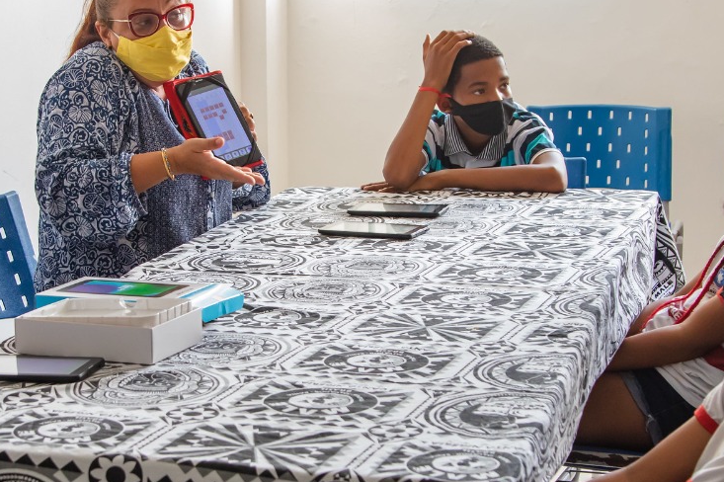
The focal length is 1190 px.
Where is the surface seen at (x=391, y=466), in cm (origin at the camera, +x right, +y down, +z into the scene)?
(3, 23, 122)

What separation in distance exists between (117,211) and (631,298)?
3.48 feet

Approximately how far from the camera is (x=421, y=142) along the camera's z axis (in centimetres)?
311

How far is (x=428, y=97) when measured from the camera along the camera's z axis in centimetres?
316

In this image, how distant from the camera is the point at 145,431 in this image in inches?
52.1

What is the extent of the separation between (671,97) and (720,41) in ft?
0.84

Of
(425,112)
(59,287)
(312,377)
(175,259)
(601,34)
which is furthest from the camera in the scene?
(601,34)

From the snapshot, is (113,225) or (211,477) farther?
(113,225)

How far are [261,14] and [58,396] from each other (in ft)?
10.7

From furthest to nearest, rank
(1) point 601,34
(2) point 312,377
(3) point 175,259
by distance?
(1) point 601,34 → (3) point 175,259 → (2) point 312,377

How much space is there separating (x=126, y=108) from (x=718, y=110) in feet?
8.34

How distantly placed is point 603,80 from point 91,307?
3.14 meters

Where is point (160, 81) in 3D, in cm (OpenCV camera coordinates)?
(-46, -36, 268)

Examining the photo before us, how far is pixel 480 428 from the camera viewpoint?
4.42ft

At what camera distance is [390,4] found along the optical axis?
4631 millimetres

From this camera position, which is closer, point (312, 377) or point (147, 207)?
point (312, 377)

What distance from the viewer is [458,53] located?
3.22 metres

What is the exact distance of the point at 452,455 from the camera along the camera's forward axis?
1.25m

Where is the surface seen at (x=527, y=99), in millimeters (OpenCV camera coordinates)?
(626, -536, 4546)

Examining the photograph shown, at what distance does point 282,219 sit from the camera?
2775 mm

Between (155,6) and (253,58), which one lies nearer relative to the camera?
(155,6)

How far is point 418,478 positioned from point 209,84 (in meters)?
1.72

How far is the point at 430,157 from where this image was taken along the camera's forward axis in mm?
3298
